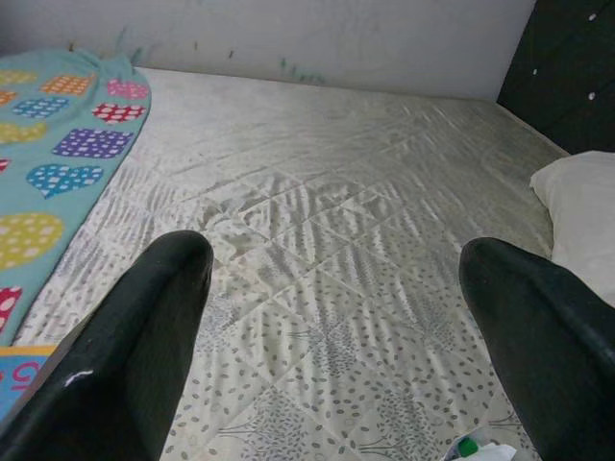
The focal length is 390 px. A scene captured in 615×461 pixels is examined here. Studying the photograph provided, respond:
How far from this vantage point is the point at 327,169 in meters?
0.885

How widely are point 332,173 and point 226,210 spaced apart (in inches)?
10.97

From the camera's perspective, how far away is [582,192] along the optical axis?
72.5 cm

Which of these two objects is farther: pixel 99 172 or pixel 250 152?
pixel 250 152

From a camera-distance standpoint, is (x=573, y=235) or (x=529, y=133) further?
(x=529, y=133)

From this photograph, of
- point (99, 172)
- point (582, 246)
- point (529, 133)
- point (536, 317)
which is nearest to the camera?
point (536, 317)

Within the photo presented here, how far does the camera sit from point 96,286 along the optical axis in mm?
531

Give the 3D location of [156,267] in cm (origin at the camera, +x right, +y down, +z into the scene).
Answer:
(-3.1, 0.8, 7.8)

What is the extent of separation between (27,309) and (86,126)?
564 mm

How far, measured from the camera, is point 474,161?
1.046m

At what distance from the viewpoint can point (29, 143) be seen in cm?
80.5

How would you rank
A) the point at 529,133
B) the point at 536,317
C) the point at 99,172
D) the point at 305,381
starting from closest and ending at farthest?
the point at 536,317
the point at 305,381
the point at 99,172
the point at 529,133

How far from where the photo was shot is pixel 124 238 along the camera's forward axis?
0.614 meters

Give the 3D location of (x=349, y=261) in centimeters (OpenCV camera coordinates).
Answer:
(6.6, 5.2, 63.4)

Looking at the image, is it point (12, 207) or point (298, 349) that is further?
point (12, 207)

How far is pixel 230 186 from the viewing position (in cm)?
77.7

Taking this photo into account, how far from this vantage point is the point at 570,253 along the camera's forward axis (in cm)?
60.7

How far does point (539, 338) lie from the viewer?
0.229 feet

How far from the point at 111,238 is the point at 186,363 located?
593mm

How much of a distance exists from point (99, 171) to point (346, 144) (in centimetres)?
58.2

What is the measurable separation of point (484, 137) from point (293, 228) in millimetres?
823

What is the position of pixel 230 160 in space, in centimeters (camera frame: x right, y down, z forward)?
(-17.5, -15.4, 86.2)

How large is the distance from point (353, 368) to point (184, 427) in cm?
19.9
